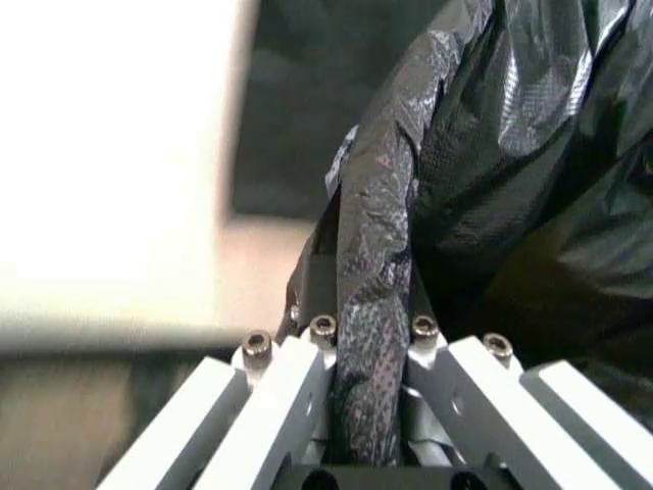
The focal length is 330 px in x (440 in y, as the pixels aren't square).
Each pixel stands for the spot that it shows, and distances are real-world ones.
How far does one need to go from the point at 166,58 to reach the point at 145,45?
1.6 cm

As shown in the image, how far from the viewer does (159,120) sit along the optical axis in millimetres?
284

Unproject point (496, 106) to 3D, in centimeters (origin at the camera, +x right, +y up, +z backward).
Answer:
(7.9, 4.8, -15.1)

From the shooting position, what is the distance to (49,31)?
0.24 m

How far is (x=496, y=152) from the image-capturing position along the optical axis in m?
0.16

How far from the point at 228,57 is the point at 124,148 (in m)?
0.11

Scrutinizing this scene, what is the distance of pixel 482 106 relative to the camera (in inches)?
5.97

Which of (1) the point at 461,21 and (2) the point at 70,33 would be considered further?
(2) the point at 70,33

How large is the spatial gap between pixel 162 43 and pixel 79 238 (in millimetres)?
153

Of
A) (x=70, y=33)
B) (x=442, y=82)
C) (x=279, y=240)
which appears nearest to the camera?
(x=442, y=82)

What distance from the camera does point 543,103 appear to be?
0.507 ft

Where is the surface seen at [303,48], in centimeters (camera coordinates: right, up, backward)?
(-1.8, 13.1, -29.1)

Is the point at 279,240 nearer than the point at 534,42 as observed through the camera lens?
No

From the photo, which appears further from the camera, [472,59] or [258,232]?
[258,232]

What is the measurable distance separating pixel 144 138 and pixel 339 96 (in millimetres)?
179

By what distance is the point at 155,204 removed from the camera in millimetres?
311

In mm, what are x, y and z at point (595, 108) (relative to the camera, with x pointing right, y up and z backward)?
(135, 52, -163)

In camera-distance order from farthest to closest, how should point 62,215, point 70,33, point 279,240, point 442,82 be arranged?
point 279,240, point 62,215, point 70,33, point 442,82

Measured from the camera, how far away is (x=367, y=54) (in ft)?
1.03

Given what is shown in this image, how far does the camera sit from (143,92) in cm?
27.2

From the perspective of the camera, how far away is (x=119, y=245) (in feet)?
1.03

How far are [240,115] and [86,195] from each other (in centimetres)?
14.4
